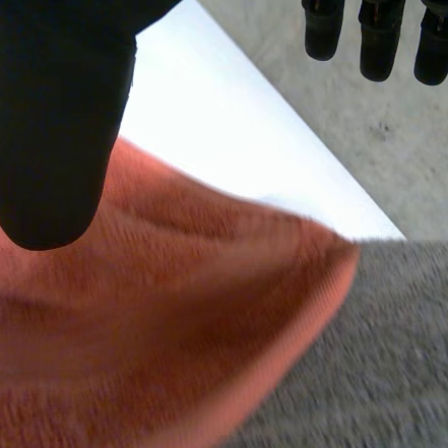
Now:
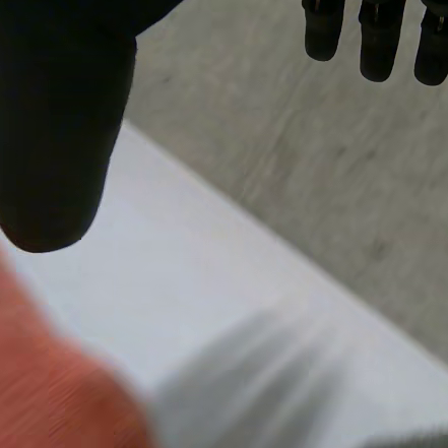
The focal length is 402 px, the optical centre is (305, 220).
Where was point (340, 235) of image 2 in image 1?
[349, 110]
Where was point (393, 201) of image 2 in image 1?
[408, 84]
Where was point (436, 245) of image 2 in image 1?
[438, 135]
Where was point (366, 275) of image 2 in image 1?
[365, 154]
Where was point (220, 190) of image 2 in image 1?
[241, 45]
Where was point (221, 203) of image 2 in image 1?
[240, 56]
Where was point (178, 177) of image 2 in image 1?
[201, 20]
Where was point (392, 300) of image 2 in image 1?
[384, 181]
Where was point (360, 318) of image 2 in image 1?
[350, 189]
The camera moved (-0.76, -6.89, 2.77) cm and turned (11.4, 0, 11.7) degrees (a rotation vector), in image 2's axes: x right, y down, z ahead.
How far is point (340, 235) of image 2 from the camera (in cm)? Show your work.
Match in image 1: (349, 110)
Lens distortion: small
Without the rotation = (349, 110) rotated by (-11.4, 0, -11.7) degrees = (333, 186)
Disparity in y = 186 − 235 = -49 px
Pixels from centre = 186 − 220 = -34 px
Depth = (focal length × move down − pixels from centre × move ahead) ÷ disparity = (402 × (-6.89) − (-34) × 2.77) ÷ (-49) = (-2769.78 − (-94.18)) ÷ (-49) = -2675.6 ÷ (-49) = 54.6 cm
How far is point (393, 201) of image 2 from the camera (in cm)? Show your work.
Match in image 1: (408, 84)
Lens distortion: small
Without the rotation = (408, 84) rotated by (-11.4, 0, -11.7) degrees = (383, 151)
Disparity in y = 151 − 201 = -50 px
Pixels from centre = 151 − 220 = -69 px
Depth = (focal length × move down − pixels from centre × move ahead) ÷ disparity = (402 × (-6.89) − (-69) × 2.77) ÷ (-50) = (-2769.78 − (-191.13)) ÷ (-50) = -2578.65 ÷ (-50) = 51.6 cm
